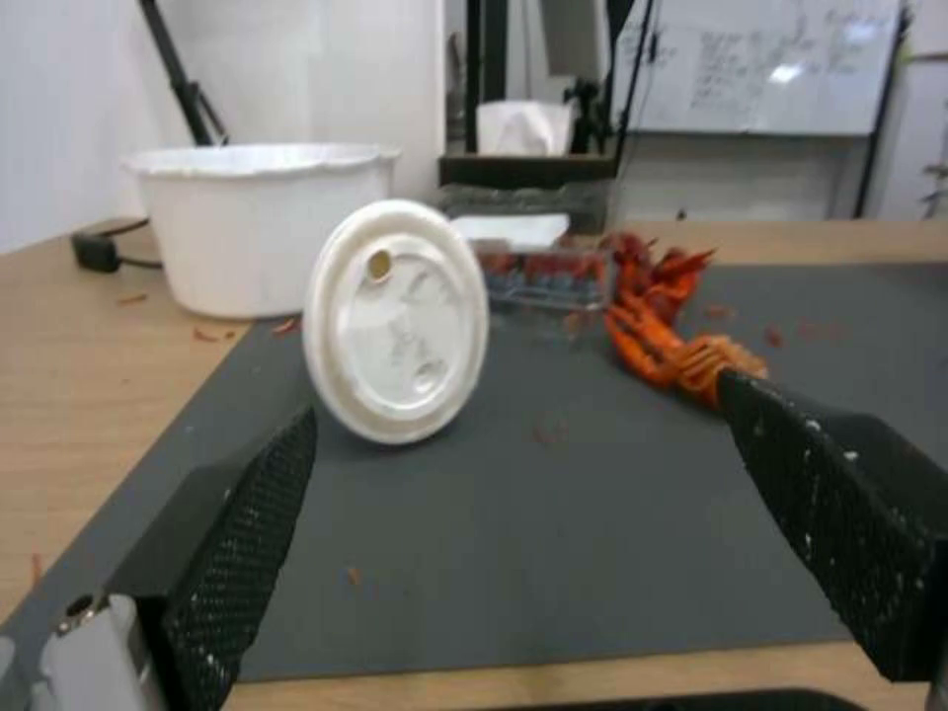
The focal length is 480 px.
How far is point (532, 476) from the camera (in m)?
0.231
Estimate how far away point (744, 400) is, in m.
0.109
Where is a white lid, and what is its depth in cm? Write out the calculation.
Pixel: (396, 299)
Edges: (303, 322), (487, 322)
Span in the image = 487 - 303 = 184 px
True span ≈ 8.9 cm
Distance from the camera = focal length · true span / span in the image = 480 · 8.9 / 184 = 23.2 cm
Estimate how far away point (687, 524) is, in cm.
20.4
